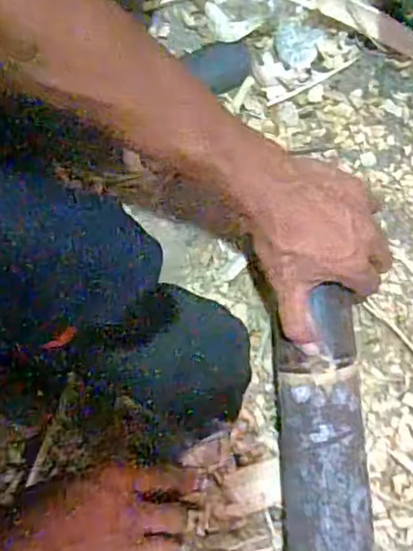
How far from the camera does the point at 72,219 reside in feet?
1.433

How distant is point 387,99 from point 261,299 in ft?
0.713

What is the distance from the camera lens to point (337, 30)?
1.704 feet

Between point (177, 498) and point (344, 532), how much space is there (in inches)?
5.45

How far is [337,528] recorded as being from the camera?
44.8cm

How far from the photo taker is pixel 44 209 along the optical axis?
0.416 m

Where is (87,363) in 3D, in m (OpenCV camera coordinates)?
(-0.084, 0.062, 0.483)

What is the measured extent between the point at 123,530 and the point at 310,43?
428 millimetres

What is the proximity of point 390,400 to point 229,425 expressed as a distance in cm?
14.2

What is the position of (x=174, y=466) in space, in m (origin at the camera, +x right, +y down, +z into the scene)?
(-0.021, 0.152, 0.526)

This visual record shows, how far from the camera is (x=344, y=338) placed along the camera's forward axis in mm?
469

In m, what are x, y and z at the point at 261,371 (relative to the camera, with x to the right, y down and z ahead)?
(0.053, 0.082, 0.546)

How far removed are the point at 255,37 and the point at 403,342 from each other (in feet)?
1.026

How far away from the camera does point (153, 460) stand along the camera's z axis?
51.4 cm

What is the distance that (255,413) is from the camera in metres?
0.543

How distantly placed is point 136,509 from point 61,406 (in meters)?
0.100

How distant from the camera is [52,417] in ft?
1.532

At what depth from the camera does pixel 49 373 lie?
0.465 meters
